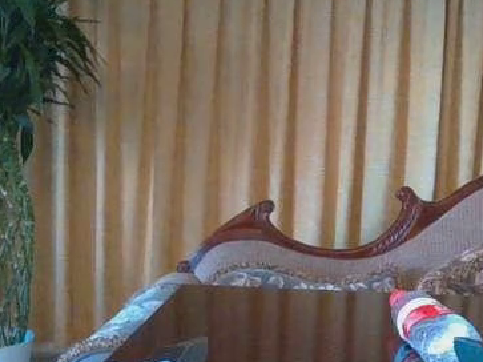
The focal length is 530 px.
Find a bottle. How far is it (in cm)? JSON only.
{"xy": [429, 326], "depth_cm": 61.5}
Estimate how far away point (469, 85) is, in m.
2.631
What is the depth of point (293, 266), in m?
1.999
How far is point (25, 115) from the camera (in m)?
1.903
